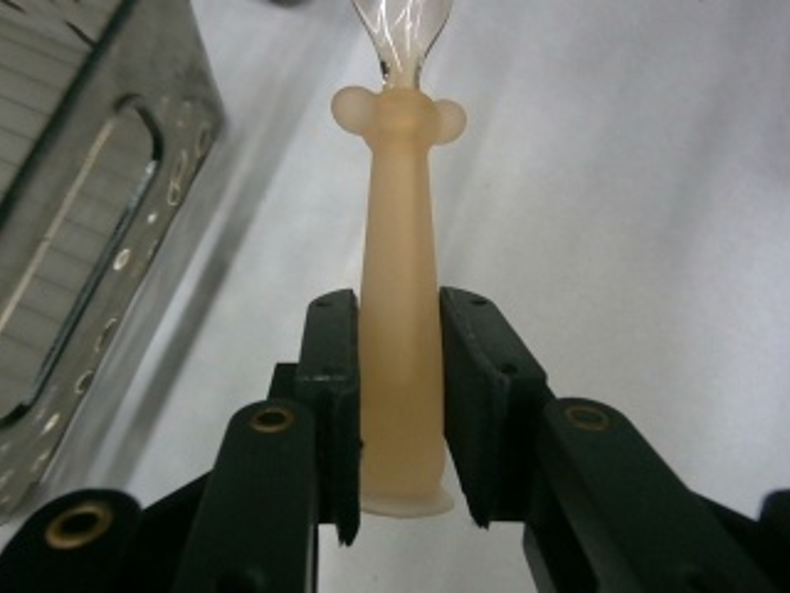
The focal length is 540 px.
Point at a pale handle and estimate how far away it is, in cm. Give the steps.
Location: (406, 122)
Opposite edges: (398, 90), (398, 515)
Apparent span = 515 - 90 = 425 px
True span: about 6.7 cm
Depth = focal length * true span / apparent span = 540 * 6.7 / 425 = 8.5 cm
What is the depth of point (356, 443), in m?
0.072
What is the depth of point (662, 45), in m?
0.201
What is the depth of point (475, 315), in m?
0.086
